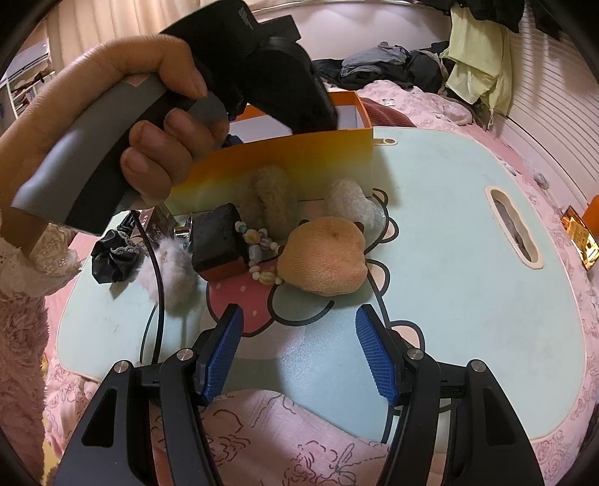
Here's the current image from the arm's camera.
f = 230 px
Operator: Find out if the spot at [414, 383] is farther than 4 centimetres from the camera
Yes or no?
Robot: yes
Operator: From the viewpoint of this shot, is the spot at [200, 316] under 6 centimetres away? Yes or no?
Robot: no
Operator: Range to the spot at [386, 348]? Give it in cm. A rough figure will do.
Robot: 8 centimetres
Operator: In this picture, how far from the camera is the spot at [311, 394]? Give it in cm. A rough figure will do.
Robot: 11 centimetres
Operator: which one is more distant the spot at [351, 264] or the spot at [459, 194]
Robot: the spot at [459, 194]
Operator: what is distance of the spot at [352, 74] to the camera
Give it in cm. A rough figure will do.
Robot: 72 centimetres
